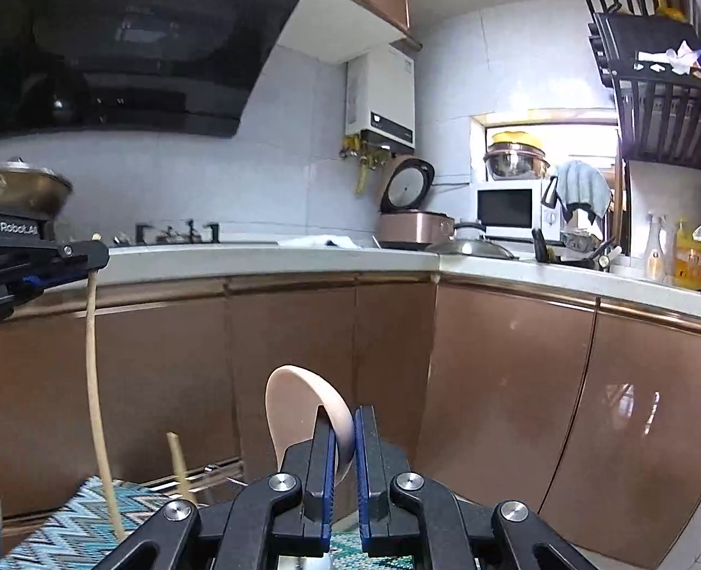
What depth would a depth sensor at the camera report for the white counter seen at (281,254) in centimetres?

The photo places the white counter seen at (281,254) at a depth of 57.1 centimetres.

